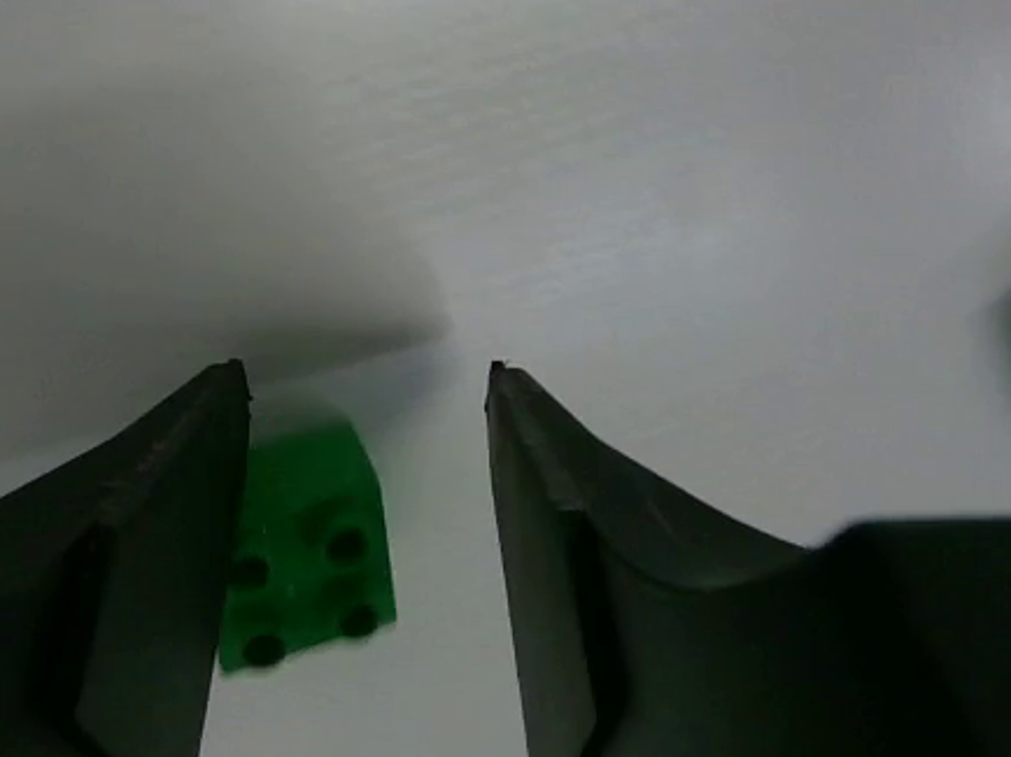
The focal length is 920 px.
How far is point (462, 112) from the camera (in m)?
0.150
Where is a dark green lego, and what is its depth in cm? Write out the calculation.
Position in the image: (310, 569)
Endpoints: (282, 438), (309, 646)
Apparent size = sqrt((309 - 282)**2 + (646 - 438)**2) = 210 px
Physical size ~ 3.4 cm
Depth = focal length * physical size / apparent size = 920 * 3.4 / 210 = 14.9 cm
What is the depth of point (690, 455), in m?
0.191
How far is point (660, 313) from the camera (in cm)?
17.6
